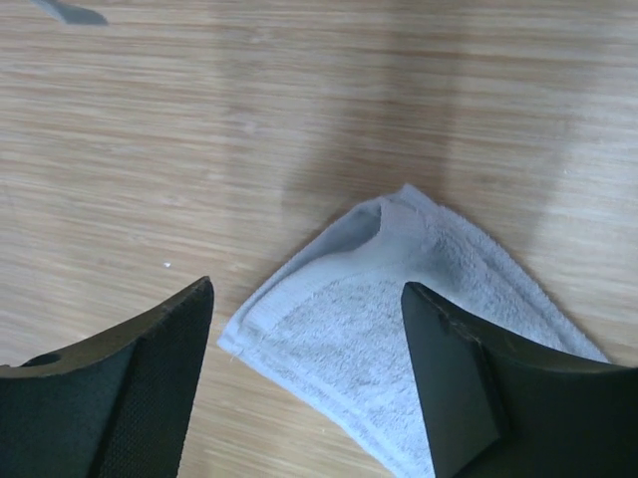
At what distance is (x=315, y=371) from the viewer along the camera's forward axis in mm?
203

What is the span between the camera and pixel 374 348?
18.5 cm

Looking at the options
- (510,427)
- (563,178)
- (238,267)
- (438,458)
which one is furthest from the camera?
(238,267)

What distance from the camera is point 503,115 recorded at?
129mm

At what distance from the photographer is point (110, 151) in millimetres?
185

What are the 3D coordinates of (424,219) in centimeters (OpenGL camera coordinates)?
(4.0, 0.8, -15.1)

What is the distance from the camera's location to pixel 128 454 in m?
0.079

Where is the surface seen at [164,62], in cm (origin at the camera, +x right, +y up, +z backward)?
(-6.2, 7.1, -15.4)

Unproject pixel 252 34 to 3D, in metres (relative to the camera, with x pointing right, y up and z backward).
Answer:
(-0.024, 0.074, -0.139)

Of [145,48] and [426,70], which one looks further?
[145,48]

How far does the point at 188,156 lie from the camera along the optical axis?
173 mm

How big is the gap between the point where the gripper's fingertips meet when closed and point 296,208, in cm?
3.9

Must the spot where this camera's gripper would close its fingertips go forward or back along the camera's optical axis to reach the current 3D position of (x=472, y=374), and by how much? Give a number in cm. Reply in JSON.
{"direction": "back", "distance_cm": 6.4}

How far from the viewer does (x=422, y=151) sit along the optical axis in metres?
0.143

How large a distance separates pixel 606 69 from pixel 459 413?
10.8 cm

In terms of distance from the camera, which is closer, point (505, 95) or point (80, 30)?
point (505, 95)

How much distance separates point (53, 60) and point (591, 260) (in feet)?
0.772

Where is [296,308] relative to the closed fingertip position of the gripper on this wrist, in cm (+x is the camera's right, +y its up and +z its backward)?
(-0.8, -1.4, -3.9)

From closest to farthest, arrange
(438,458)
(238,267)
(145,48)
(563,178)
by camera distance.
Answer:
(438,458), (563,178), (145,48), (238,267)

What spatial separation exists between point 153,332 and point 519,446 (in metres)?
0.080

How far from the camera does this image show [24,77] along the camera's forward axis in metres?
0.178

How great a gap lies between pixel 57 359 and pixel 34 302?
0.251 m

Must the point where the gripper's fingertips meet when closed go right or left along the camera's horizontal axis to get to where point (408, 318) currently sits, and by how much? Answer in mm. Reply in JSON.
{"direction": "right", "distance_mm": 35}

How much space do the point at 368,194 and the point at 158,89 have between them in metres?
0.097

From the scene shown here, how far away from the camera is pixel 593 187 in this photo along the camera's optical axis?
5.18 inches

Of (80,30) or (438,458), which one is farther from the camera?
(80,30)

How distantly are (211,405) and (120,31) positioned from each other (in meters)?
0.230
